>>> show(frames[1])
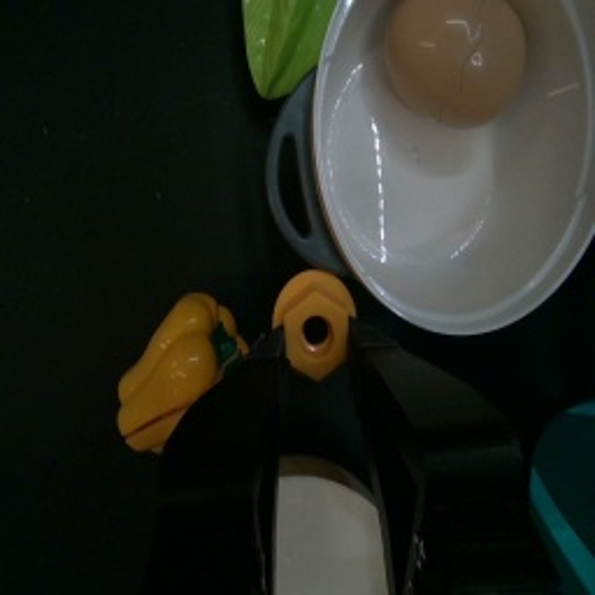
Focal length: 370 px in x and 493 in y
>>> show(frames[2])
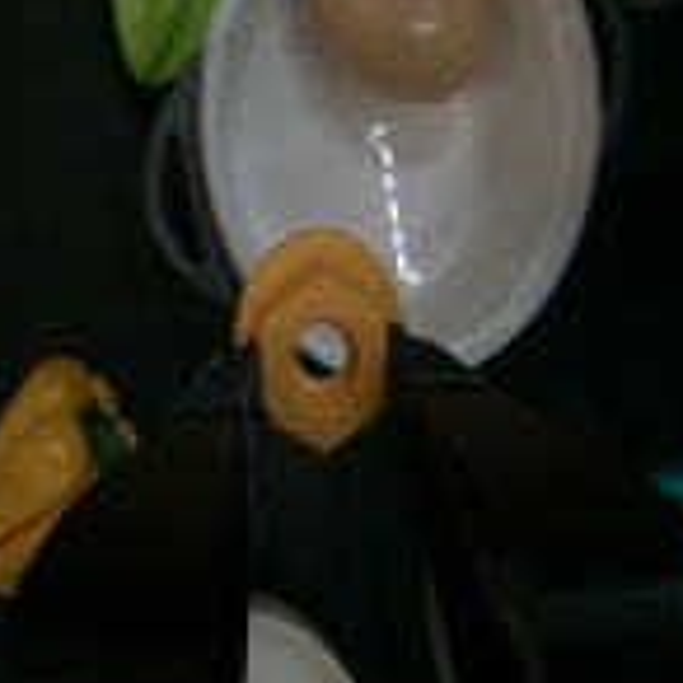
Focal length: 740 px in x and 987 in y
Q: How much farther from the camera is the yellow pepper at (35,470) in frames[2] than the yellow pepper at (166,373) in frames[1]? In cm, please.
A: 5.5 centimeters
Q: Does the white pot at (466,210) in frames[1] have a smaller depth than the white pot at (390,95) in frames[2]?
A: Yes
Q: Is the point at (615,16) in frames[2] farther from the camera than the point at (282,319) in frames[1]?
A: Yes
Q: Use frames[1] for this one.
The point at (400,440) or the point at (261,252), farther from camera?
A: The point at (261,252)
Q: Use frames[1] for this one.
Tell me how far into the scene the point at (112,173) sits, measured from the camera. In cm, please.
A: 18.6 centimeters
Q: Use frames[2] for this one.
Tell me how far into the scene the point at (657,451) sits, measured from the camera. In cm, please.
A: 28.9 centimeters
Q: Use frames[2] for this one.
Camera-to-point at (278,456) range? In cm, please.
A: 26.8 centimeters
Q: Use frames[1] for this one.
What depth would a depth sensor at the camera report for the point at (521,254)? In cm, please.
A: 15.8 centimeters
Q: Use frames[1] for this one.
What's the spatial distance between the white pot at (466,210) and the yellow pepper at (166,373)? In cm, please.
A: 15.9 centimeters
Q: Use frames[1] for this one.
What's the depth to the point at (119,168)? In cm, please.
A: 18.6 centimeters
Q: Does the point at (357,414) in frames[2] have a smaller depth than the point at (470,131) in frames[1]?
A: Yes
